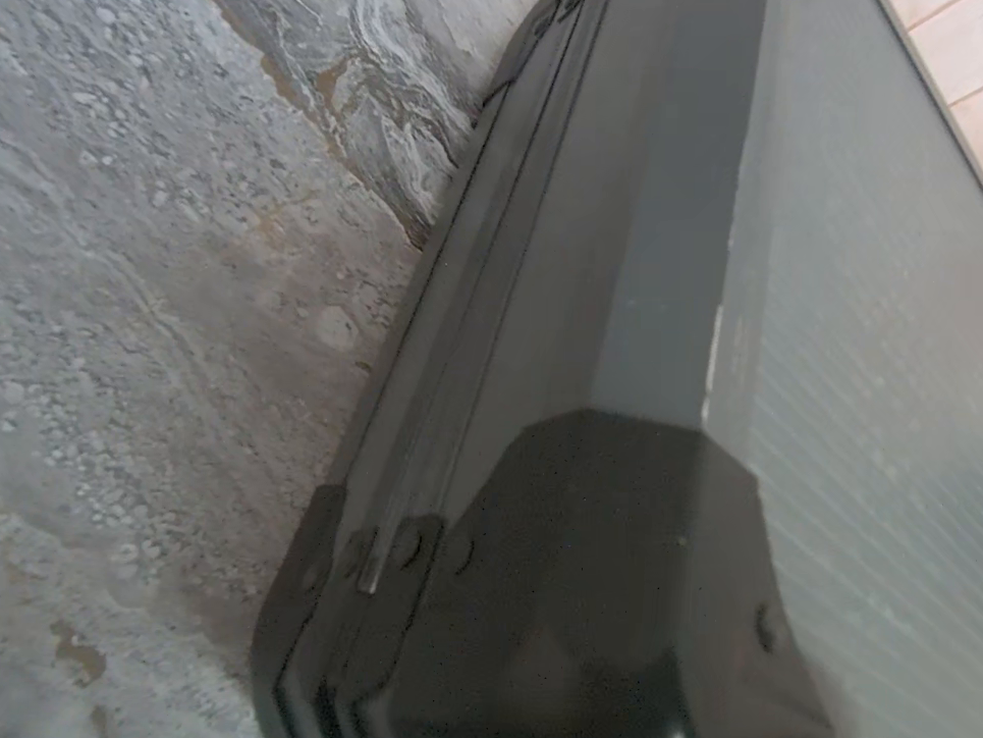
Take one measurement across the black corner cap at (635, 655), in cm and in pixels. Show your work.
Real span ≈ 5.5 cm
Edges: (426, 584), (826, 720)
Apparent span = √((826 − 426)² + (720 − 584)²) = 422 px
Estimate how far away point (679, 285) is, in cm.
9.9
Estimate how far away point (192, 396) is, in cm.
14.4
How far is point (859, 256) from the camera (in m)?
0.137
